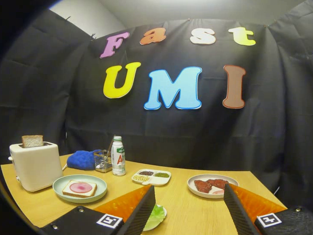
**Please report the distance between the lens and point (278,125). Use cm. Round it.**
about 57 centimetres

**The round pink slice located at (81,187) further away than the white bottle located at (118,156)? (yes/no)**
no

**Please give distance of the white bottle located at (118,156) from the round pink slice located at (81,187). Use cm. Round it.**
about 26 centimetres

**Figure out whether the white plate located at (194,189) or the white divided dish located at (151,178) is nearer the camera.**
the white plate

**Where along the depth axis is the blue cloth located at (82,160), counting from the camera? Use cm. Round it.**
about 62 centimetres

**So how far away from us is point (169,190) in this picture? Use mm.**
about 462 millimetres

